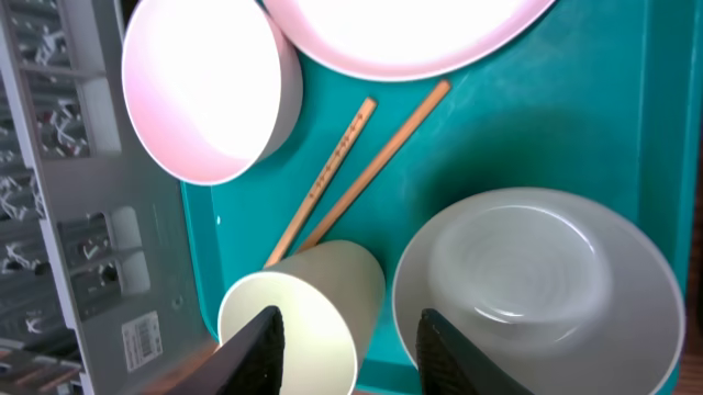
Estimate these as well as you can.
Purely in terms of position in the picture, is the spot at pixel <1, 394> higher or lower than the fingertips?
Lower.
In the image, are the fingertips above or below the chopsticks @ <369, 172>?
Below.
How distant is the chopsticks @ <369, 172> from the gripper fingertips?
14 centimetres.
